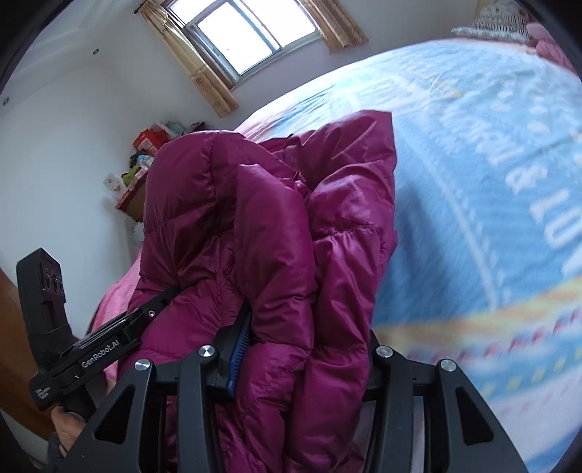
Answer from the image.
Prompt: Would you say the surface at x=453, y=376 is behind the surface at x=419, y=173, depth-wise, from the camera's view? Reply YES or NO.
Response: NO.

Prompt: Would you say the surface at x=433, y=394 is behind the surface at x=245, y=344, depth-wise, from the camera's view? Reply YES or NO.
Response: NO.

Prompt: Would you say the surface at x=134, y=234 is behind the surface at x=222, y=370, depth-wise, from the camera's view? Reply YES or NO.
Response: YES.

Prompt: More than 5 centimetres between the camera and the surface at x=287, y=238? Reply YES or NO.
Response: YES.

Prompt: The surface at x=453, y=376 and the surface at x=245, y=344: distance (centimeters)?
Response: 8.3 centimetres.

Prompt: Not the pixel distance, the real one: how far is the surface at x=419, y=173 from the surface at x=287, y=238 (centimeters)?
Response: 12.0 centimetres.

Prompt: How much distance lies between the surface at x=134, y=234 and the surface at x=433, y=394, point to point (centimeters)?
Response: 204.4 centimetres.

